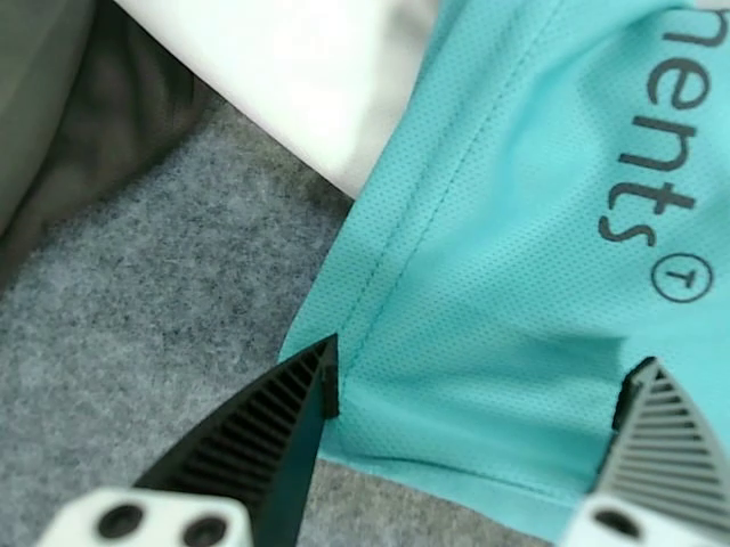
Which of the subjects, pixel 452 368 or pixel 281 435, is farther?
pixel 452 368

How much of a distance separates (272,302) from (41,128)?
2.91 inches

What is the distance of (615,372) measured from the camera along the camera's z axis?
5.04 inches

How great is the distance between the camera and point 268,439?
9.4 cm

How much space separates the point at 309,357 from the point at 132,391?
55 mm

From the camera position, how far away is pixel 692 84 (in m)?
0.117

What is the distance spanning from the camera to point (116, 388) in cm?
13.9

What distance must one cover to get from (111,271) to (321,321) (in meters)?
0.060

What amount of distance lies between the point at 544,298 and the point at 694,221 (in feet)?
0.125

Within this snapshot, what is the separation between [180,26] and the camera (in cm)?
13.3

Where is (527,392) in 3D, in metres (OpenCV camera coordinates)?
(0.042, 0.031, 0.129)

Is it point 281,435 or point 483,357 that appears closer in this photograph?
point 281,435

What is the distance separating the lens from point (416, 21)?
0.440 feet

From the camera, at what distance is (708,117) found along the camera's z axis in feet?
0.388

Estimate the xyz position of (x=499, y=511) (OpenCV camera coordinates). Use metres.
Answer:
(0.036, 0.061, 0.132)

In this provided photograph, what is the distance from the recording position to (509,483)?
0.426ft

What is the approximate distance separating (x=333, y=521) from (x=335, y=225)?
0.258 ft

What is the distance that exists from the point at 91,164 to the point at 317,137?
6.1cm

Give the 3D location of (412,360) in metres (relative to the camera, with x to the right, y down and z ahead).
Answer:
(0.014, 0.023, 0.130)

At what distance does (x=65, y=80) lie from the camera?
13.5cm
